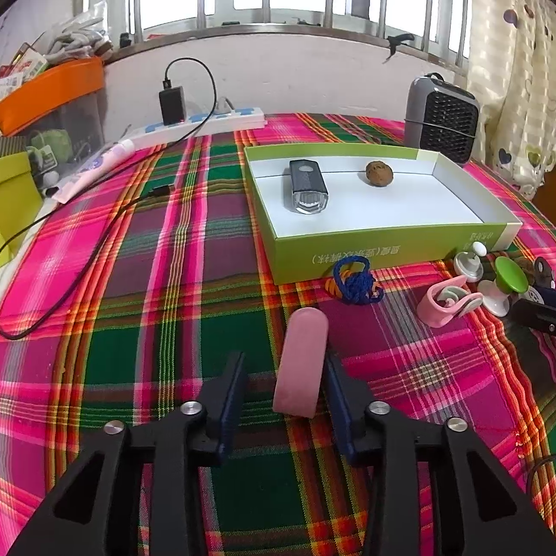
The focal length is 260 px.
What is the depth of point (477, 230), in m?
0.157
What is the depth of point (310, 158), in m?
0.238
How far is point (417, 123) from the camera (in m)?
0.262
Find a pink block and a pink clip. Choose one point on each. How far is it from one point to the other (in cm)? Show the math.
Pink block: pixel (300, 373), depth ≈ 10.1 cm
Pink clip: pixel (459, 302), depth ≈ 13.0 cm
Gap in the image plane ≈ 9.9 cm
Depth gap = 13.0 − 10.1 = 2.9 cm
Distance = √(gap in the image plane² + depth gap²) = √(9.9² + 2.9²) = 10.3 cm
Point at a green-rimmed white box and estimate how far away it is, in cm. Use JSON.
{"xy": [435, 209], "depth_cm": 22.2}
